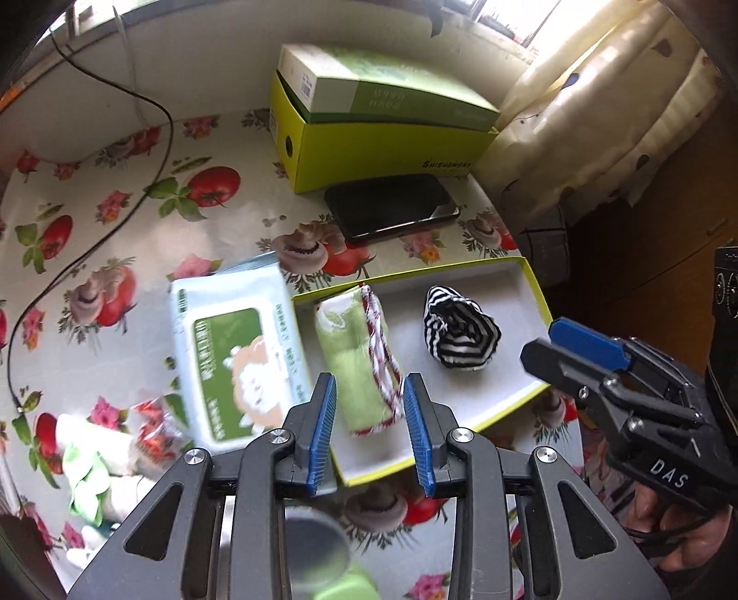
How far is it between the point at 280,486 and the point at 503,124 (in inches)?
19.94

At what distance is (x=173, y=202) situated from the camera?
0.25 m

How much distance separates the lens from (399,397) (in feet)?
0.64

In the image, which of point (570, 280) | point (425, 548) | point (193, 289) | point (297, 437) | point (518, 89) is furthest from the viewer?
point (570, 280)

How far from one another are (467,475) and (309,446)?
0.04 meters

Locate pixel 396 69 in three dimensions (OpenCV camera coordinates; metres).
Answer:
(0.032, -0.258, 0.223)

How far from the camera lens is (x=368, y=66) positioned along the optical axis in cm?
20.6

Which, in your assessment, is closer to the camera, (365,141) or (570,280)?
(365,141)

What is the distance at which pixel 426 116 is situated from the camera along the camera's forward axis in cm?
24.4

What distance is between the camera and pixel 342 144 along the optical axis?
247 mm

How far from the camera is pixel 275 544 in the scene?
42 millimetres

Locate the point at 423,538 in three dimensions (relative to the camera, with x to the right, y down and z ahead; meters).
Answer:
(0.054, 0.219, 0.202)

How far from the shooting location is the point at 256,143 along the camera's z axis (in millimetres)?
308

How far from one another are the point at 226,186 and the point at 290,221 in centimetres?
9.5

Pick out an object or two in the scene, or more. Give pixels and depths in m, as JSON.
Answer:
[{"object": "yellow-rimmed shallow box", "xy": [533, 288], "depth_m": 0.305}]

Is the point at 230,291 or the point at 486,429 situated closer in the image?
the point at 230,291

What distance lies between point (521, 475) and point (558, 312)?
0.99 m

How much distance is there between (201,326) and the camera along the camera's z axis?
16.1cm
